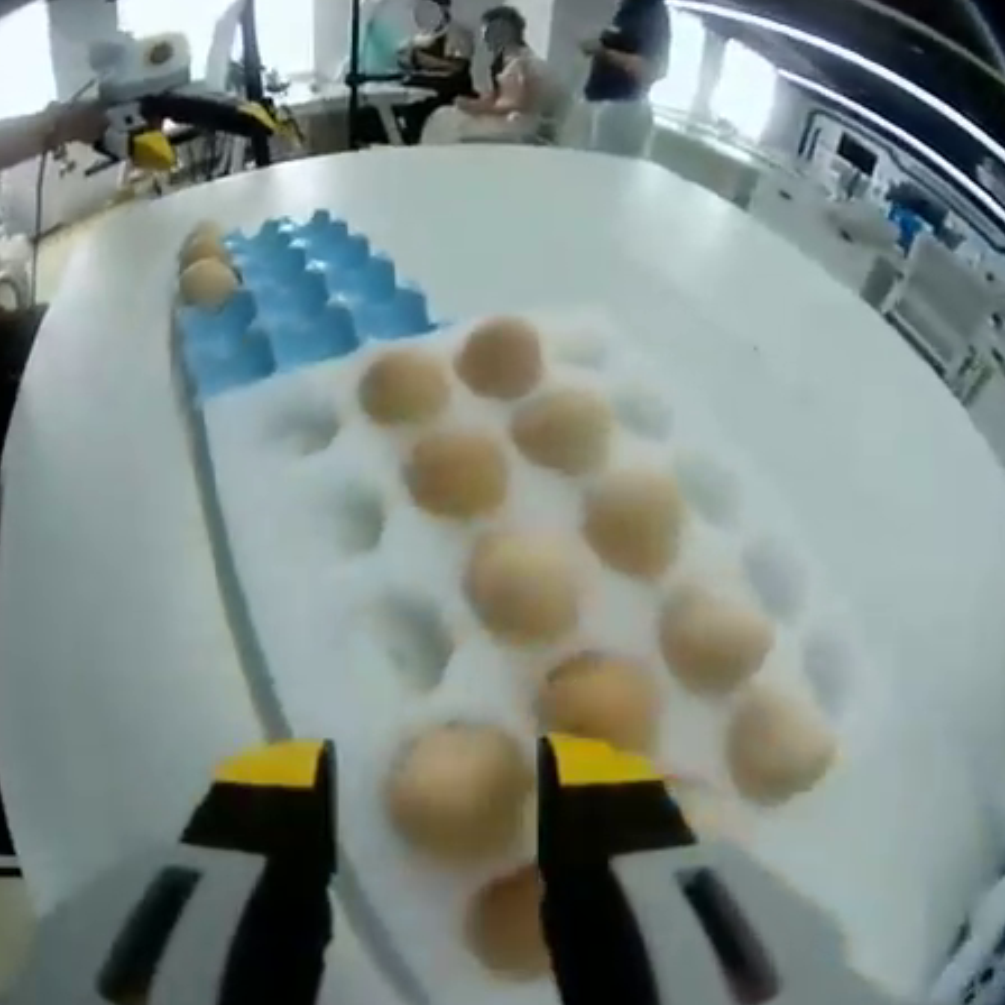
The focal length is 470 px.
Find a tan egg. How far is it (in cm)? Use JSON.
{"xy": [503, 364], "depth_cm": 20.4}
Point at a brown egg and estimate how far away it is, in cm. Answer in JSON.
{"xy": [633, 505], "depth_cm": 16.5}
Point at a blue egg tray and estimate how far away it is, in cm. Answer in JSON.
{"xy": [319, 292], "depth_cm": 25.8}
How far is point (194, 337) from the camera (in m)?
0.23
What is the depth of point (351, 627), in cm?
14.8
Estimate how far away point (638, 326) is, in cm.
30.8
